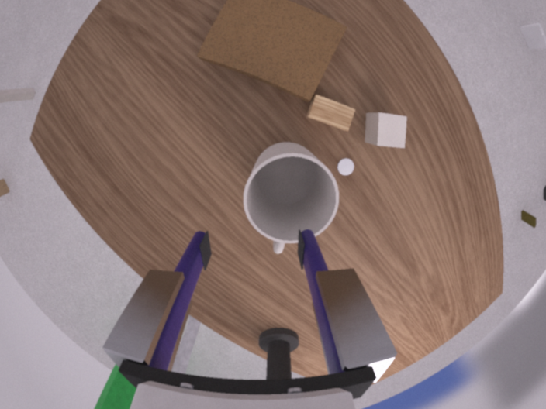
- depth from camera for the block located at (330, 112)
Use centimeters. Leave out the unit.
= 25.3
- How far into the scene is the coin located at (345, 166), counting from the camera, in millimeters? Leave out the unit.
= 293
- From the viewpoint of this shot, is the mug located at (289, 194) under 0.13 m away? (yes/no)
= no
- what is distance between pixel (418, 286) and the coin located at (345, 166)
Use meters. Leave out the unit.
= 0.326
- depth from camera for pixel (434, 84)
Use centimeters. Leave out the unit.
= 24.1
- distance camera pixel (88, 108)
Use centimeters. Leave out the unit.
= 25.7
